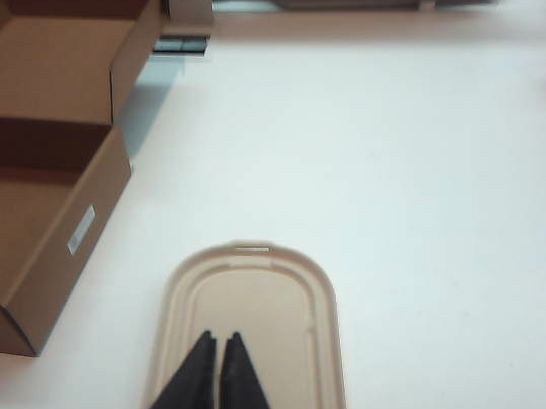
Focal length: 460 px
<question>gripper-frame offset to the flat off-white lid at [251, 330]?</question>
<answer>left by 4 mm, down by 183 mm and forward by 156 mm</answer>
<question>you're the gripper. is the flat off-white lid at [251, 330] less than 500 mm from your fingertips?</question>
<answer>yep</answer>
